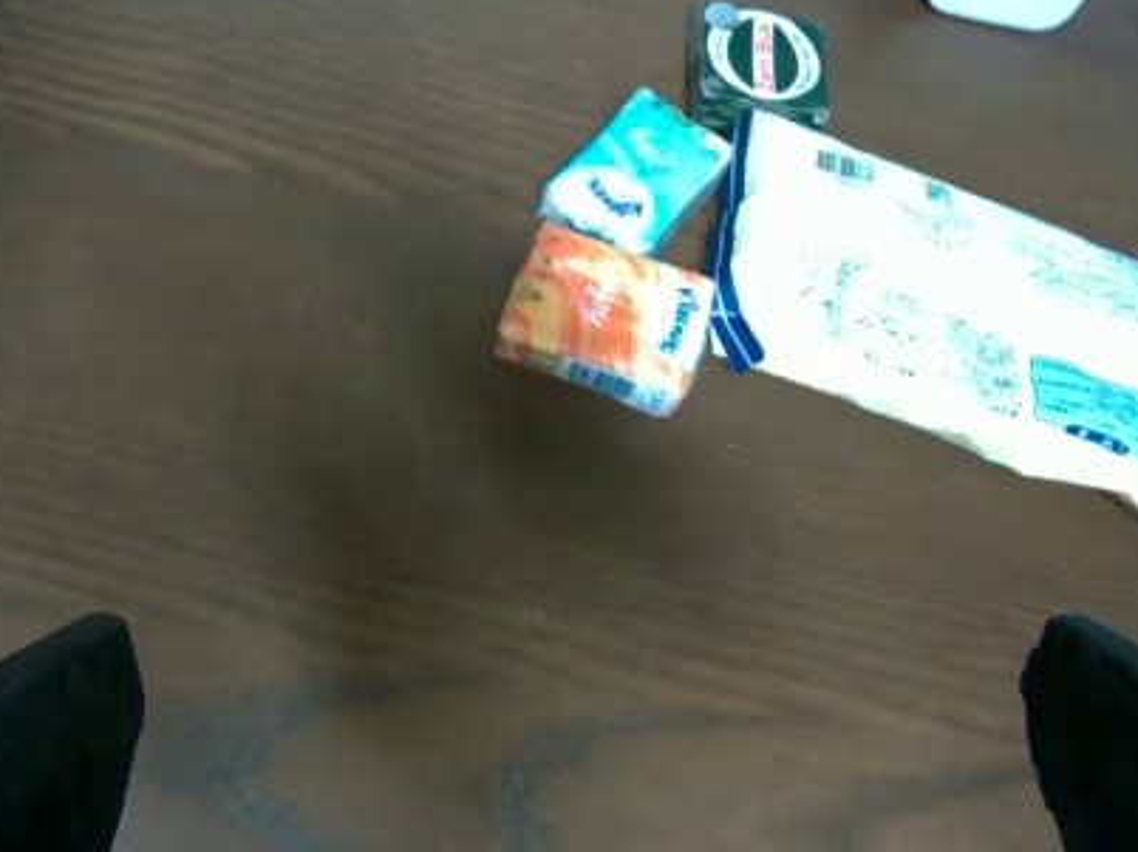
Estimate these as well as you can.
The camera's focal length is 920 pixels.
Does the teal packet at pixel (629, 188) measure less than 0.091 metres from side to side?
Yes.

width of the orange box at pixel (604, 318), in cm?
Approx. 7.4 centimetres.

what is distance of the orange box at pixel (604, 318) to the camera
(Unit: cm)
Approx. 34.5 centimetres.

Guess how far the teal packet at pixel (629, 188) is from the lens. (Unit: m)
Approx. 0.370 metres.

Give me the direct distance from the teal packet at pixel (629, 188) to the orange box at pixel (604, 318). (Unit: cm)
Approx. 6.0 centimetres.

